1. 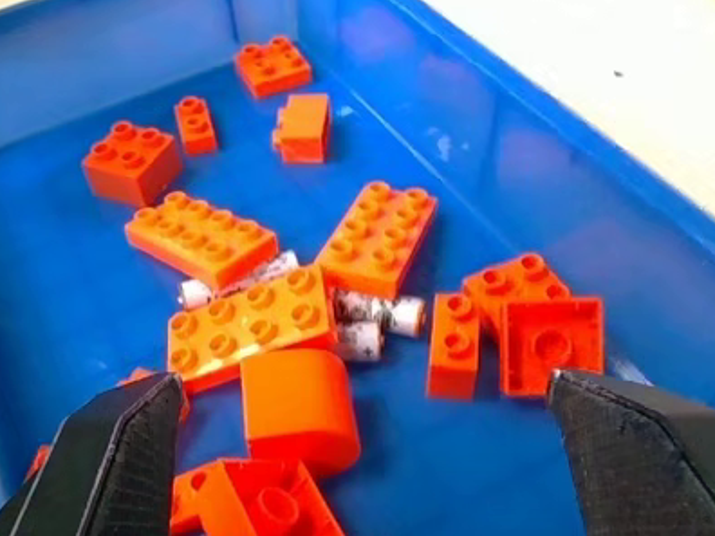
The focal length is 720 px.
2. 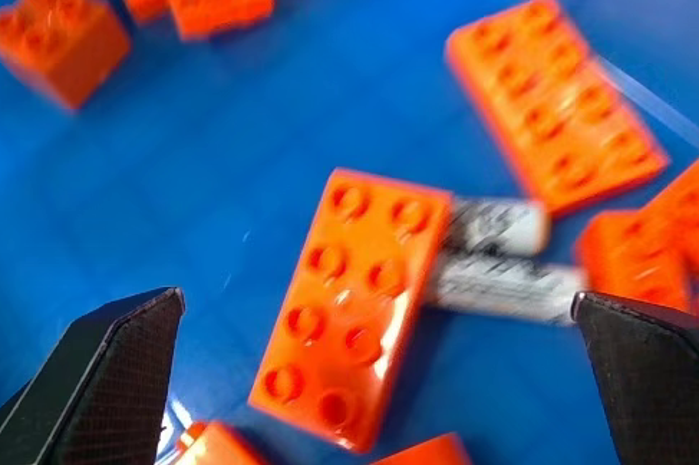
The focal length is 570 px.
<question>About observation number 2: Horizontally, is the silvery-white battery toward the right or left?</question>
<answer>right</answer>
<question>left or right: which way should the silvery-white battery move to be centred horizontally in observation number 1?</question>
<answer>right</answer>
